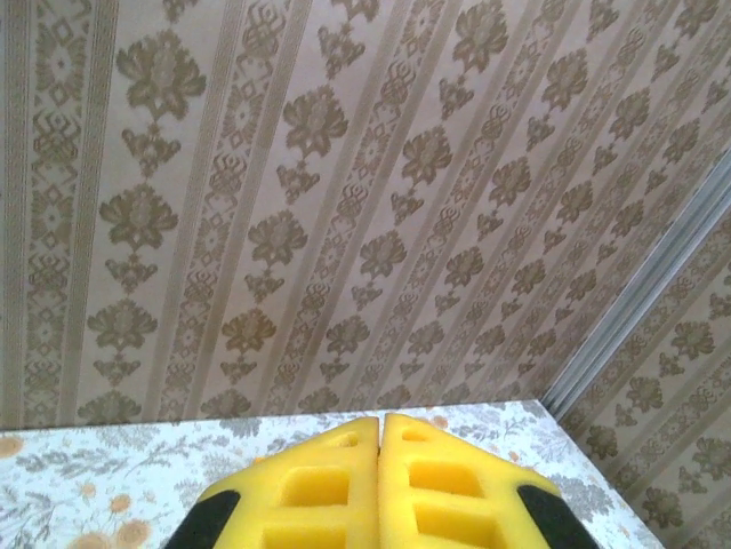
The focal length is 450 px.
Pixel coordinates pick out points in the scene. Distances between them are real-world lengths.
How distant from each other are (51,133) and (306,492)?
413 millimetres

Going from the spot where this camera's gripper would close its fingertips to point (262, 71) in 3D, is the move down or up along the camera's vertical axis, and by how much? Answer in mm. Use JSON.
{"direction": "up", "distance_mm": 217}

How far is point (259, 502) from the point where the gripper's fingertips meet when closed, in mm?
37

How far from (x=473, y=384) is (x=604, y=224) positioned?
1.193ft

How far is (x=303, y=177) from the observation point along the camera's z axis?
47.2cm

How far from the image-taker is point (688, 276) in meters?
0.787

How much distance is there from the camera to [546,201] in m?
0.634

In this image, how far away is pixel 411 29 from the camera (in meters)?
0.427

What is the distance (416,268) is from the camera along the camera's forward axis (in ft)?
2.003

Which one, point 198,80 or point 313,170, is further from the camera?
point 313,170

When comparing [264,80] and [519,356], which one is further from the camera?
[519,356]

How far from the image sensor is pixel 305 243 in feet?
1.703

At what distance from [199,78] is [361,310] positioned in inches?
13.71

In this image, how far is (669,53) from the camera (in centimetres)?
56.5

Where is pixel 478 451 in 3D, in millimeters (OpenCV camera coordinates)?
(18, 29, 74)

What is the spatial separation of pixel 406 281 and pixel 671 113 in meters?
0.450

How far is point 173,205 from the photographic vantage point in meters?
0.435

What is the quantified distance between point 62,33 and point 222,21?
11.7cm

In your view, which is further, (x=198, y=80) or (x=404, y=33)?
(x=404, y=33)

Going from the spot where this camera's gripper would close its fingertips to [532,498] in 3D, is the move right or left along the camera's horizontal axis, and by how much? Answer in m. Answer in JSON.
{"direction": "right", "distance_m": 0.020}

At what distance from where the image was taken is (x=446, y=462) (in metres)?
0.071

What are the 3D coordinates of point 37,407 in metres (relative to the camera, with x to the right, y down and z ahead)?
(-0.380, 0.151, 0.503)

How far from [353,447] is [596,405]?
987mm

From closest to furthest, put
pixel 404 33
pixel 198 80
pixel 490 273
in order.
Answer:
pixel 198 80
pixel 404 33
pixel 490 273

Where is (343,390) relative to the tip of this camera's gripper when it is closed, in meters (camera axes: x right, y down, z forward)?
(-0.043, 0.146, 0.603)

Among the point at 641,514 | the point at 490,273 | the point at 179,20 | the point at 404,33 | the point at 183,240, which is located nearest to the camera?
the point at 179,20

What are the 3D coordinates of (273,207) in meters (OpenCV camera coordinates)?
(-0.103, -0.073, 0.479)
